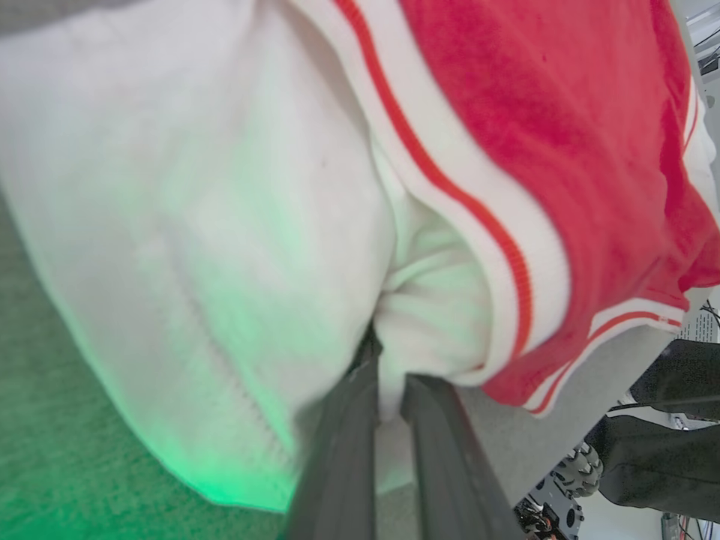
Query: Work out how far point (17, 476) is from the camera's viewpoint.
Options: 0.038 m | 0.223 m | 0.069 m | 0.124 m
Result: 0.069 m
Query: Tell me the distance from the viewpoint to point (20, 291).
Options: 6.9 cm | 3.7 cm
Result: 6.9 cm
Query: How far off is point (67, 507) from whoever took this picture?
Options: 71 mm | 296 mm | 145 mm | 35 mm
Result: 71 mm
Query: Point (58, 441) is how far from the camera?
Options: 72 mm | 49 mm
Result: 72 mm
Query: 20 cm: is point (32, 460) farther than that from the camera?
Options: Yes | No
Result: No
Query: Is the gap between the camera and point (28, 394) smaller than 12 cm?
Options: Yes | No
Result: Yes
